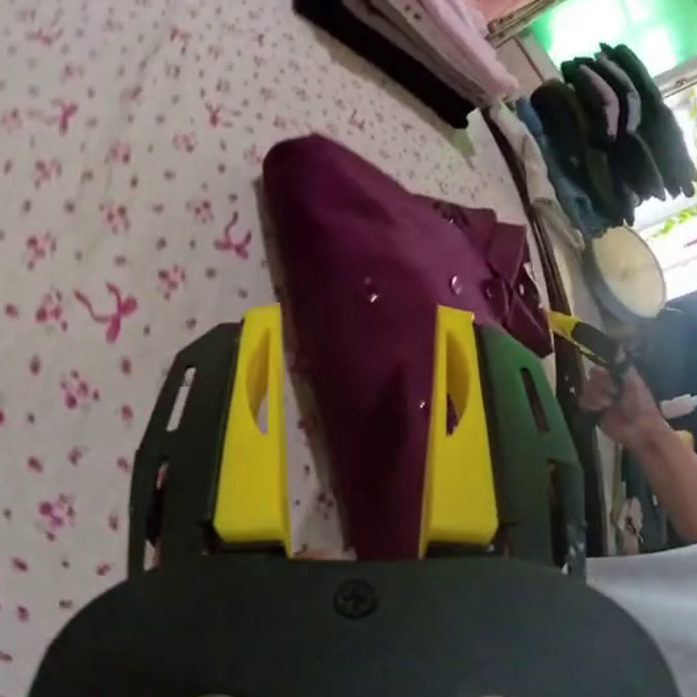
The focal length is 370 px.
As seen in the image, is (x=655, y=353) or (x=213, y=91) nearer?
(x=213, y=91)

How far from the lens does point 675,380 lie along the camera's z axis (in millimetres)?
894

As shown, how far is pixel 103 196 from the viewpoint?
18.5 centimetres

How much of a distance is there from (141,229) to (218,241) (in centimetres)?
5.4

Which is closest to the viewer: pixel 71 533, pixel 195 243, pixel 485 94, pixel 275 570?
pixel 275 570

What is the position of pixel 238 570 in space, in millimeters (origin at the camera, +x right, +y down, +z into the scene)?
(-18, 36, 53)

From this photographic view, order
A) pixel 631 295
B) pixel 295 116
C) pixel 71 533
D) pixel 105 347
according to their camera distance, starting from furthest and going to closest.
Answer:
pixel 631 295
pixel 295 116
pixel 105 347
pixel 71 533

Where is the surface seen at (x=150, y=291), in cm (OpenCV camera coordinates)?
(-11.7, -3.2, 19.8)

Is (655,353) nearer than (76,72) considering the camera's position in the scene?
No

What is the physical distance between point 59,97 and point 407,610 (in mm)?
313

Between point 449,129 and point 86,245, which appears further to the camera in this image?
point 449,129

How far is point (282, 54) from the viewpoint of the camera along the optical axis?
1.087 feet

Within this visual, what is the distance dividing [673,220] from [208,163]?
16.100 ft

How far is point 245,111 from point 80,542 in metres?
0.337

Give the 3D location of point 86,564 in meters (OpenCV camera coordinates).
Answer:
(-0.129, 0.110, 0.139)

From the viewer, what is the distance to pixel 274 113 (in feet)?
0.987

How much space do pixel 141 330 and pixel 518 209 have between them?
0.785 meters

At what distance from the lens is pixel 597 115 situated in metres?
0.619

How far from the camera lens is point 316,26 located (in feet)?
1.305

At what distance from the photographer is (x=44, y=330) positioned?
0.499 feet

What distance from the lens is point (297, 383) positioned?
9.62 inches

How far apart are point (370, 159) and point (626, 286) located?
1.025m

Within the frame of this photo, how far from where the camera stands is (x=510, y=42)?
4.746 feet
